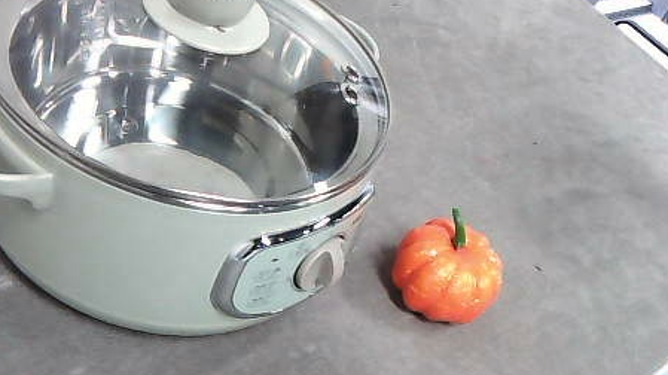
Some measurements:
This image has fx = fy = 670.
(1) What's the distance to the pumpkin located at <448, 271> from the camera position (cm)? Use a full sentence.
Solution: Measured from the camera, the pumpkin located at <448, 271> is 48.2 cm away.
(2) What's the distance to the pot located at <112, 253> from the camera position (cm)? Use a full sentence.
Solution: Measured from the camera, the pot located at <112, 253> is 35.8 cm away.
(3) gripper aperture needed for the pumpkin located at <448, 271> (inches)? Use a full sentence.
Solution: The pumpkin located at <448, 271> is roughly 3.2 in across.
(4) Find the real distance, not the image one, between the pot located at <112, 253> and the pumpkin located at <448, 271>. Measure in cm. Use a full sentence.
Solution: The distance separating the pot located at <112, 253> and the pumpkin located at <448, 271> is roughly 23.6 cm.
